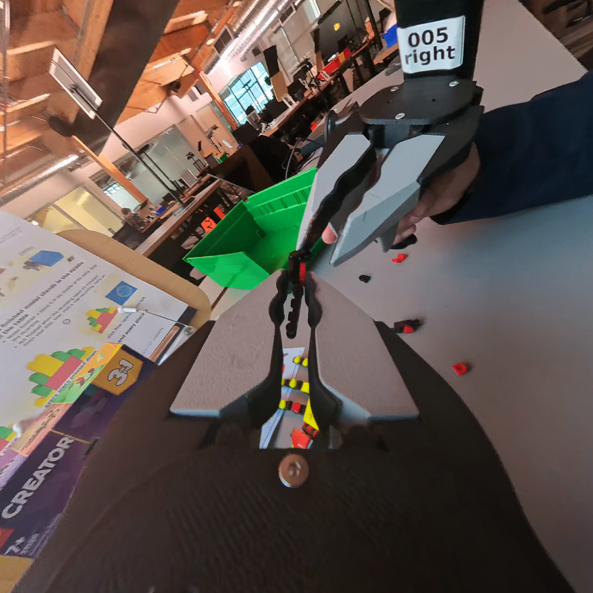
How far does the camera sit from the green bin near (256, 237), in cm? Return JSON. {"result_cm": 64.9}
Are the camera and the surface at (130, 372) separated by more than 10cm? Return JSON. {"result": true}
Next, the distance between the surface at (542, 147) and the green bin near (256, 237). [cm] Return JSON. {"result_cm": 54.2}
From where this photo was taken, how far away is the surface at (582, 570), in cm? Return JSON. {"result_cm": 10.8}
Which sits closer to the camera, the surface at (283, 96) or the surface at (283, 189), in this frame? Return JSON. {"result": "surface at (283, 189)"}
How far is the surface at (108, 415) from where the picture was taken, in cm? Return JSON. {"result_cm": 21.6}
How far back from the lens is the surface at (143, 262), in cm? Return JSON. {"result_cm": 37.5}
